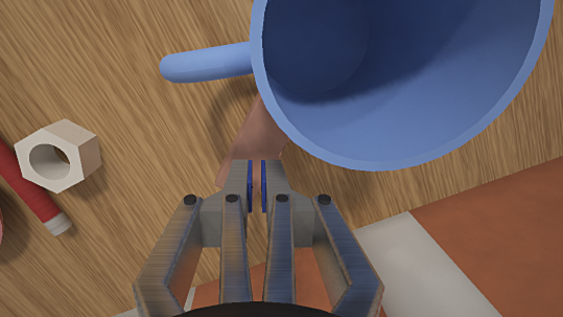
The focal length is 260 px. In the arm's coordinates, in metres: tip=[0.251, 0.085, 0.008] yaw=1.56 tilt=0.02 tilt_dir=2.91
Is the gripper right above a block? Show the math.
Block: at (254, 143)
Spot straight below the gripper: (256, 152)
Error right in the picture ≈ -0.002 m
Error up in the picture ≈ 0.006 m
Picture right, in the arm's axes = (cos(yaw), sin(yaw)) = (cos(1.56), sin(1.56)) = (0.011, 1.000)
Picture up, in the arm's axes = (-sin(yaw), cos(yaw)) = (-1.000, 0.011)
Move = error right × picture right + error up × picture up = -0.002 × (0.011, 1.000) + 0.006 × (-1.000, 0.011) = (-0.006, -0.002) m
Goal = tip + move = (0.251, 0.085) + (-0.006, -0.002) = (0.245, 0.083) m
Length of the move = √((-0.006)² + (-0.002)²) = 0.006 m
Lined up (within 0.02 m)? 0.006 < 0.02, so yes
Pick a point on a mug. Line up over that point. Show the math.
Mug: at (394, 17)
Spot straight below the gripper: (256, 152)
Error right in the picture ≈ 0.064 m
Error up in the picture ≈ 0.074 m
Picture right, in the arm's axes = (cos(yaw), sin(yaw)) = (cos(1.56), sin(1.56)) = (0.011, 1.000)
Picture up, in the arm's axes = (-sin(yaw), cos(yaw)) = (-1.000, 0.011)
Move = error right × picture right + error up × picture up = 0.064 × (0.011, 1.000) + 0.074 × (-1.000, 0.011) = (-0.073, 0.065) m
Goal = tip + move = (0.251, 0.085) + (-0.073, 0.065) = (0.178, 0.150) m
Length of the move = √((-0.073)² + 0.065²) = 0.098 m
Lined up before the move (within 0.02 m)? 0.098 ≥ 0.02, so no
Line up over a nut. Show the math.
Nut: at (48, 162)
Spot straight below the gripper: (256, 152)
Error right in the picture ≈ -0.139 m
Error up in the picture ≈ -0.013 m
Picture right, in the arm's axes = (cos(yaw), sin(yaw)) = (cos(1.56), sin(1.56)) = (0.011, 1.000)
Picture up, in the arm's axes = (-sin(yaw), cos(yaw)) = (-1.000, 0.011)
Move = error right × picture right + error up × picture up = -0.139 × (0.011, 1.000) + (-0.013) × (-1.000, 0.011) = (0.011, -0.139) m
Goal = tip + move = (0.251, 0.085) + (0.011, -0.139) = (0.262, -0.054) m
Length of the move = √(0.011² + (-0.139)²) = 0.139 m
Lined up before the move (within 0.02 m)? 0.139 ≥ 0.02, so no
